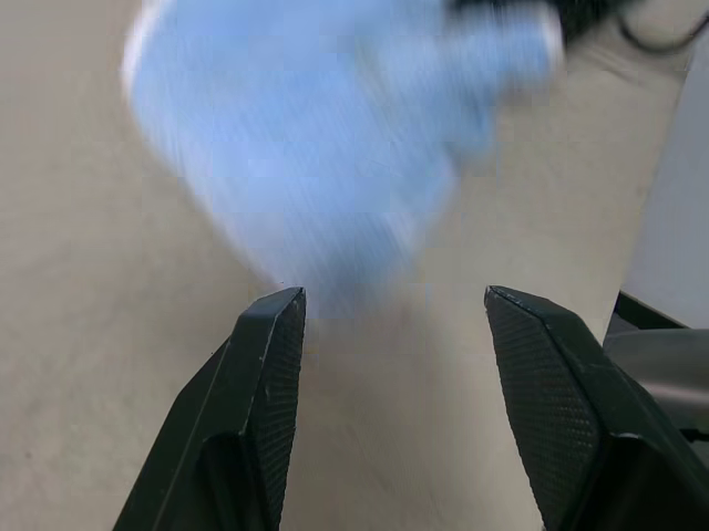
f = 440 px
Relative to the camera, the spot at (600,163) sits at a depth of 23.9 centimetres.
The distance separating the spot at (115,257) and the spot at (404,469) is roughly 12.8 centimetres.
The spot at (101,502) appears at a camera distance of 12.3 centimetres.
